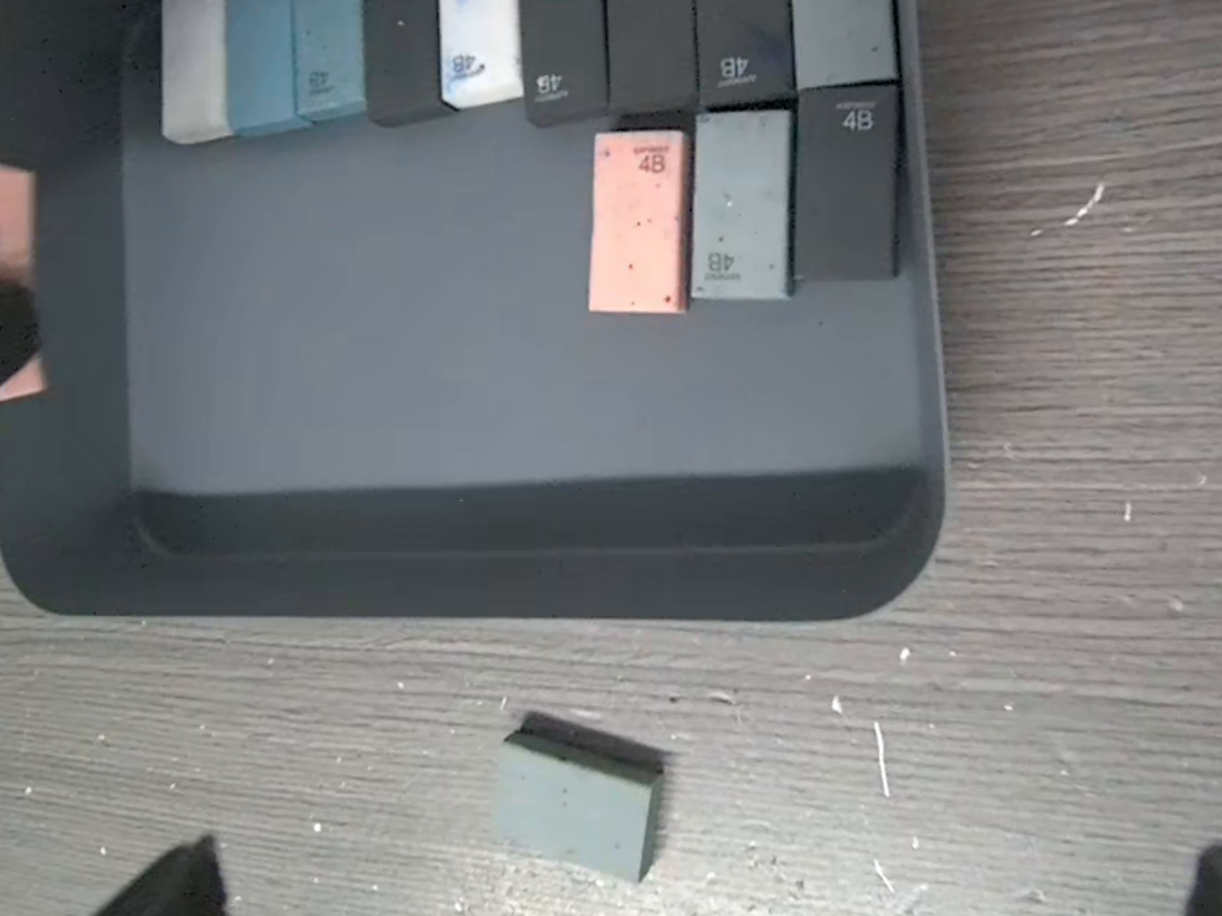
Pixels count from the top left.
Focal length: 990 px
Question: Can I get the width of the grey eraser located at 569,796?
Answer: 2.8 cm

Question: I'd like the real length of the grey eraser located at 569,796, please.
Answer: 4.5 cm

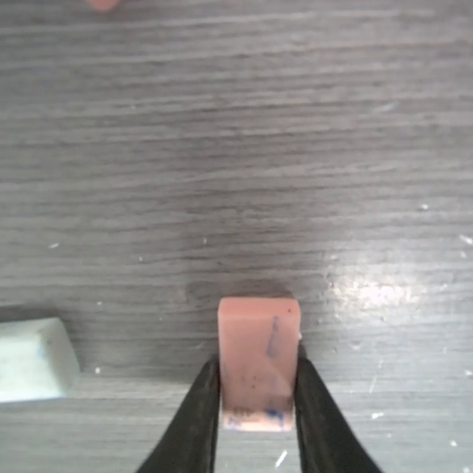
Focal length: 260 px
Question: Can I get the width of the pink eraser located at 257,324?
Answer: 2.4 cm

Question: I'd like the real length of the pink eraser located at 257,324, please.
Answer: 4.3 cm

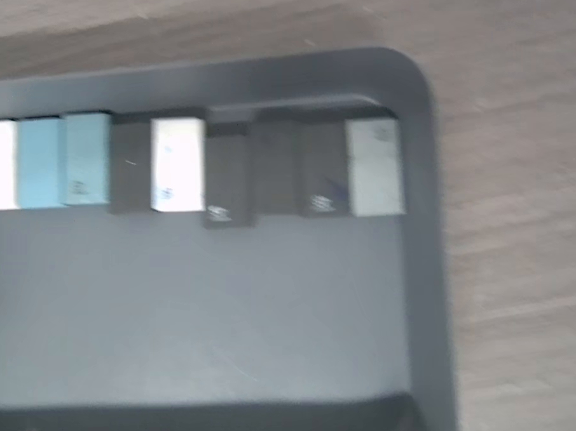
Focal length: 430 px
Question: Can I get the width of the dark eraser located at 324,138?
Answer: 2.4 cm

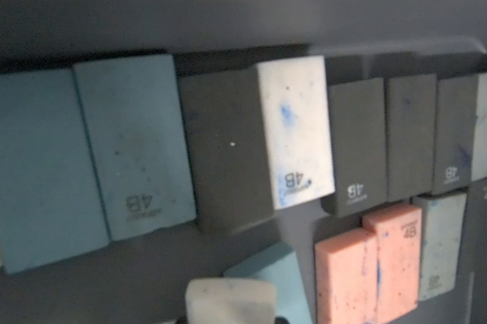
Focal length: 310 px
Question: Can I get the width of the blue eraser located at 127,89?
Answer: 2.3 cm

